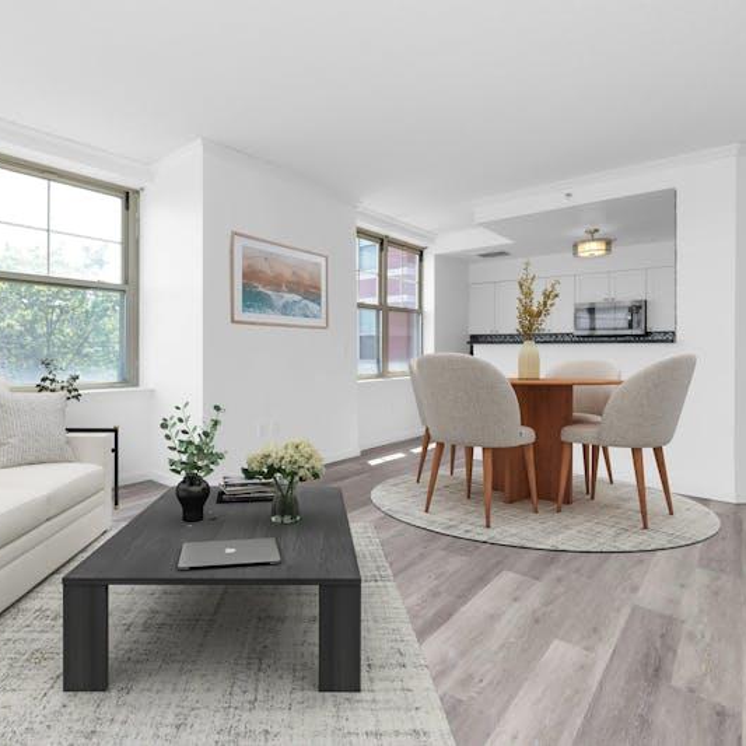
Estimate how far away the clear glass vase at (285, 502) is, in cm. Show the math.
Edges: (285, 477), (285, 524)
Actual size ≈ 17.7 cm
Apparent size = 524 − 477 = 47 px
Focal length ≈ 530 px
Depth = focal length × actual size / apparent size = 530 × 17.7 / 47 = 199.6 cm
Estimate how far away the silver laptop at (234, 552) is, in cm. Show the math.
Edges: (179, 557), (279, 550)
Actual size ≈ 30.8 cm
Apparent size = √((279 − 179)² + (557 − 550)²) = 100 px
Depth = focal length × actual size / apparent size = 530 × 30.8 / 100 = 163.2 cm
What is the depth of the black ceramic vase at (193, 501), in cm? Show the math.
Edges: (193, 474), (193, 522)
Actual size ≈ 18.1 cm
Apparent size = 522 − 474 = 48 px
Depth = focal length × actual size / apparent size = 530 × 18.1 / 48 = 199.9 cm
